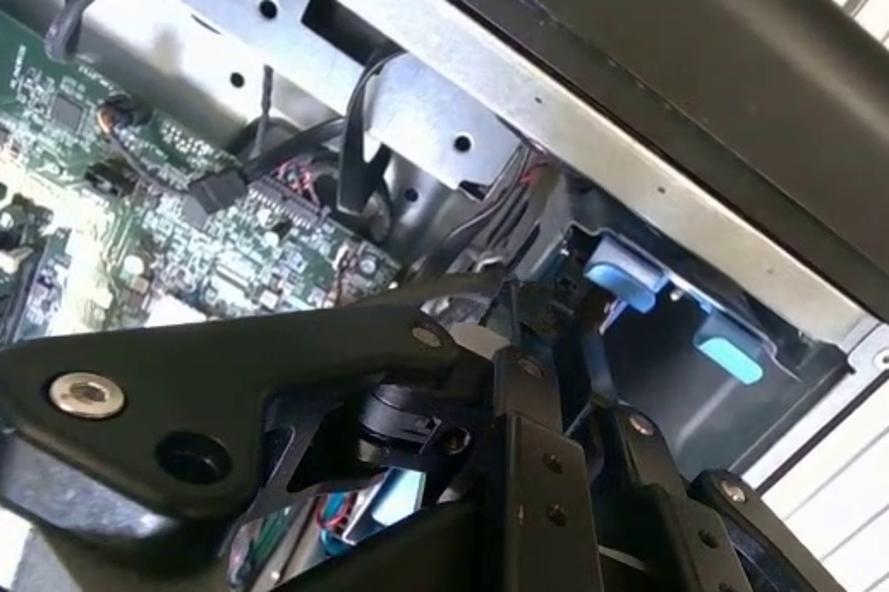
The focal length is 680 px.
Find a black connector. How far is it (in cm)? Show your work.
Position in the image: (218, 191)
Edges: (198, 200), (242, 178)
Apparent size = √((242 − 198)² + (200 − 178)²) = 49 px
Real size ≈ 1.9 cm
Depth = focal length × real size ÷ apparent size = 680 × 1.9 ÷ 49 = 26.4 cm
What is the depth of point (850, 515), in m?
0.371
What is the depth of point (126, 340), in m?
0.077
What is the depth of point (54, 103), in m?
0.267
